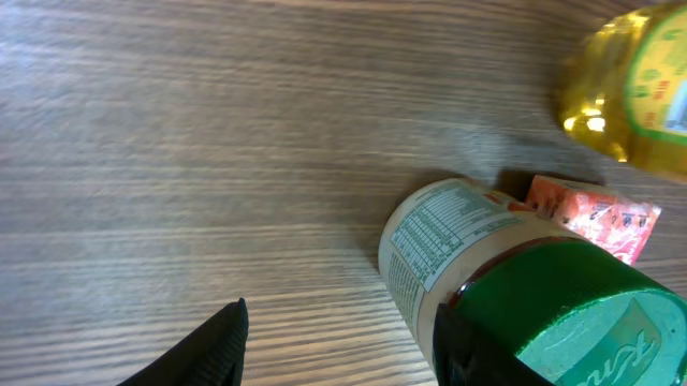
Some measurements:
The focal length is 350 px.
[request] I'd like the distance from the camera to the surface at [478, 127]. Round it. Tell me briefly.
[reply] The surface at [478, 127] is at a depth of 6 inches.
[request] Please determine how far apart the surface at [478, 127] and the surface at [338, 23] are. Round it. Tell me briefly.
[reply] The distance of the surface at [478, 127] from the surface at [338, 23] is about 3 inches.
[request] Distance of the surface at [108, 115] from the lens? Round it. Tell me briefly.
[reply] The depth of the surface at [108, 115] is 5 inches.
